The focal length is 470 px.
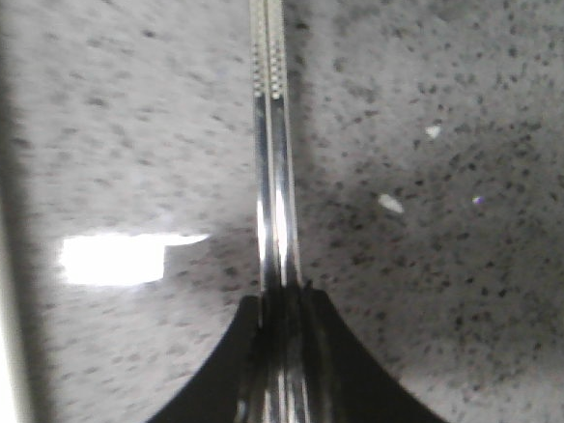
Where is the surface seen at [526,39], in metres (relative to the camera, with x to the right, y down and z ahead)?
(0.062, -0.044, 0.121)

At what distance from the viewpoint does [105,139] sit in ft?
0.444

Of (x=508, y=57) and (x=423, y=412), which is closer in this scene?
(x=423, y=412)

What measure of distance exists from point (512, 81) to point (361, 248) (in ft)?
0.192

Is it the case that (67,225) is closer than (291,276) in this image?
No

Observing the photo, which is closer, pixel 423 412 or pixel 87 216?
pixel 423 412

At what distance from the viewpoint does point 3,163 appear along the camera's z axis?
139 mm

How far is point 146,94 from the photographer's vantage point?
132 mm

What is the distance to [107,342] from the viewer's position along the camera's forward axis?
147 millimetres

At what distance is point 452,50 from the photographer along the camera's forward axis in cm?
12.3

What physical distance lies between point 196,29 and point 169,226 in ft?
0.182

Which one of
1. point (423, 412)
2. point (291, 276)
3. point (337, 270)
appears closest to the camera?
point (423, 412)

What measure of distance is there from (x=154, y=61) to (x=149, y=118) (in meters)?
0.016

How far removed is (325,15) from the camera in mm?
124

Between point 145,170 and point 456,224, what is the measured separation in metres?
0.088

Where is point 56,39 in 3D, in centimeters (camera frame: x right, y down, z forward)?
(-6.2, -4.8, 13.1)

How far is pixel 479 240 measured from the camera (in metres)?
0.132

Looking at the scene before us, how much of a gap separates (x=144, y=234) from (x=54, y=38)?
0.060 metres

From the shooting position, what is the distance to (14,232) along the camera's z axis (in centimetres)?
14.3

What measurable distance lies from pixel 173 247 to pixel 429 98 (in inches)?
3.25

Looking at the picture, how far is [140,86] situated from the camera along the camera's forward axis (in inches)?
5.18

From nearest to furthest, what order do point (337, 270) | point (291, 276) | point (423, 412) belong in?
point (423, 412), point (291, 276), point (337, 270)

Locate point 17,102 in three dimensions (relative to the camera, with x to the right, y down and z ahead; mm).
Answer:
(-75, -31, 135)
